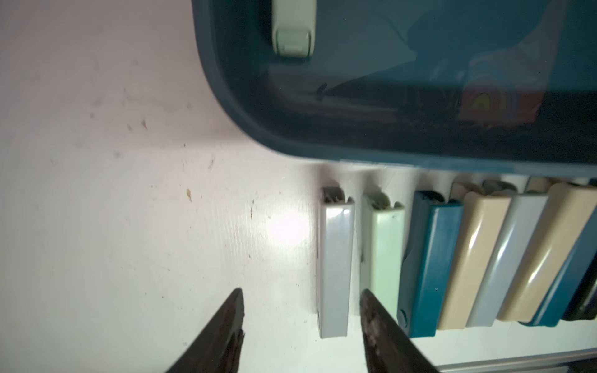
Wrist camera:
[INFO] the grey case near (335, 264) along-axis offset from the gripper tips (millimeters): 65
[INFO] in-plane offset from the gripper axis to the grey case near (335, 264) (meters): right: 0.030 / down: 0.047
